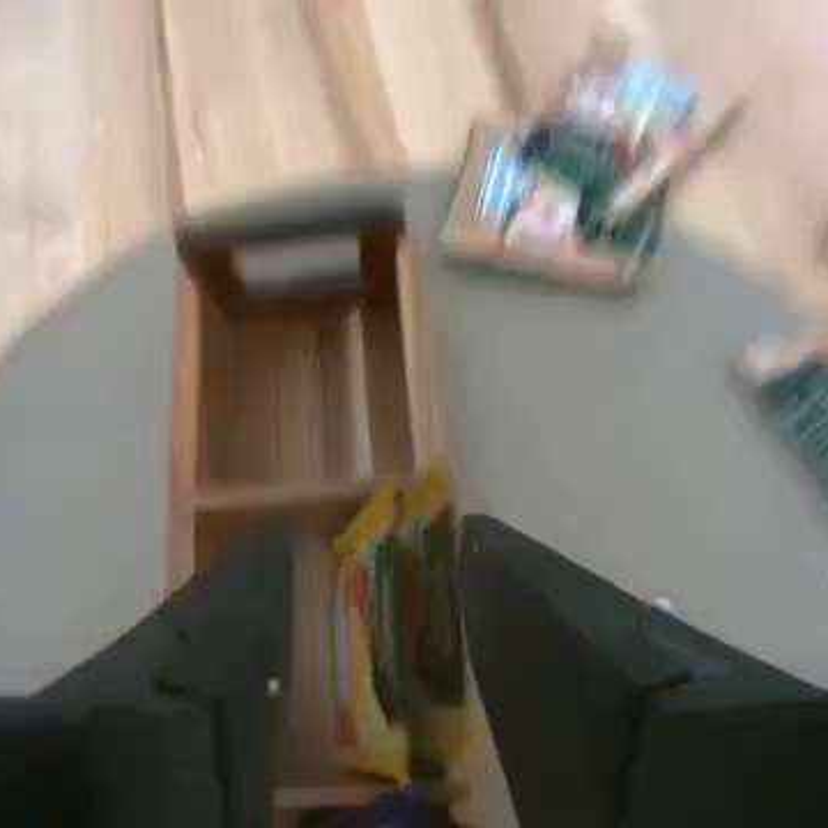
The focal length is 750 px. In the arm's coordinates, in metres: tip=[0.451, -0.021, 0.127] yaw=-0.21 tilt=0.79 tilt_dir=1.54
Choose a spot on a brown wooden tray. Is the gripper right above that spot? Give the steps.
Brown wooden tray: at (307, 410)
Where the gripper would land: (415, 620)
Gap right in the image ≈ -0.035 m
Gap up in the image ≈ 0.079 m
Image right, in the arm's axes = (cos(yaw), sin(yaw)) = (cos(-0.21), sin(-0.21)) = (0.978, -0.208)
Image up, in the arm's axes = (-sin(yaw), cos(yaw)) = (0.208, 0.978)
Move = gap right * image right + gap up * image up = -0.035 * (0.978, -0.208) + 0.079 * (0.208, 0.978) = (-0.018, 0.085) m
Goal = tip + move = (0.451, -0.021) + (-0.018, 0.085) = (0.433, 0.064) m
Distance to move = sqrt((-0.018)^2 + 0.085^2) = 0.087 m
Lined up (within 0.02 m)? 0.087 >= 0.02, so no
